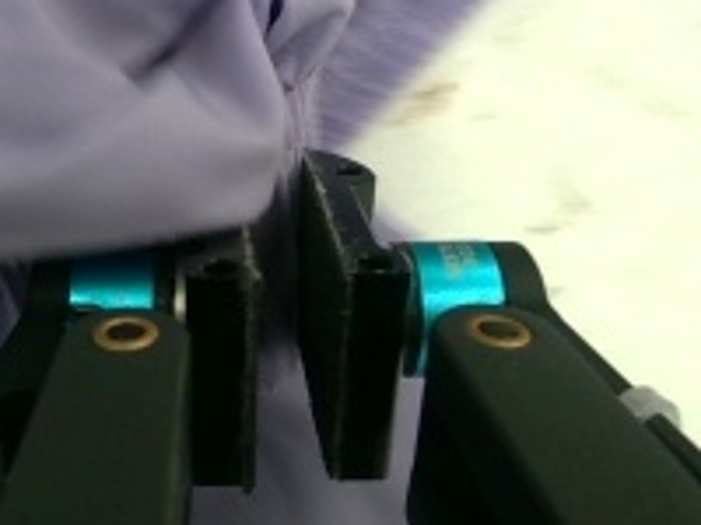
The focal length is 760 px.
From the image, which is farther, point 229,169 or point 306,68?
point 306,68

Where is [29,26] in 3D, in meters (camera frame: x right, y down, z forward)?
(-0.037, -0.028, 0.084)

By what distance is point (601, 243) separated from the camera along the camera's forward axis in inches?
5.74

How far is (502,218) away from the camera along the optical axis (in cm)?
14.5

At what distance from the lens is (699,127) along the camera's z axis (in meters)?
0.163

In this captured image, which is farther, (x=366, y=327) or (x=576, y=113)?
(x=576, y=113)

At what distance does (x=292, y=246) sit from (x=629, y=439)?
0.176 feet

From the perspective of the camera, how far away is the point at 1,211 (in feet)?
0.271

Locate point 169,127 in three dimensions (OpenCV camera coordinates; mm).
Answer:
(-22, -16, 90)

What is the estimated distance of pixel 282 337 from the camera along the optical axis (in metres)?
0.107

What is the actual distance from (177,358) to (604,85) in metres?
0.123

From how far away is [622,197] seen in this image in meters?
0.151

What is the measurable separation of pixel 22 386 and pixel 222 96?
0.049 metres

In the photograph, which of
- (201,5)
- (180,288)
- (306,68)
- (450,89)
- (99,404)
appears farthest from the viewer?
(450,89)

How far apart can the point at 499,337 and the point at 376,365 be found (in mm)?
15

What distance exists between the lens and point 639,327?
13.9 cm

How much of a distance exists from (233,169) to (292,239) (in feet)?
0.053

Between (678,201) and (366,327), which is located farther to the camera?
(678,201)

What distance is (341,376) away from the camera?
0.088 m

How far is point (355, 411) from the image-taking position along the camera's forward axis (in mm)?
90

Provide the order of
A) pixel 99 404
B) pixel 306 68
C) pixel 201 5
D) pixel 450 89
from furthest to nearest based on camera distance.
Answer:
1. pixel 450 89
2. pixel 306 68
3. pixel 201 5
4. pixel 99 404

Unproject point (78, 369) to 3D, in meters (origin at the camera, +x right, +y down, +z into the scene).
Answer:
(-0.025, 0.010, 0.067)

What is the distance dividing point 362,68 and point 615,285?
0.201 ft
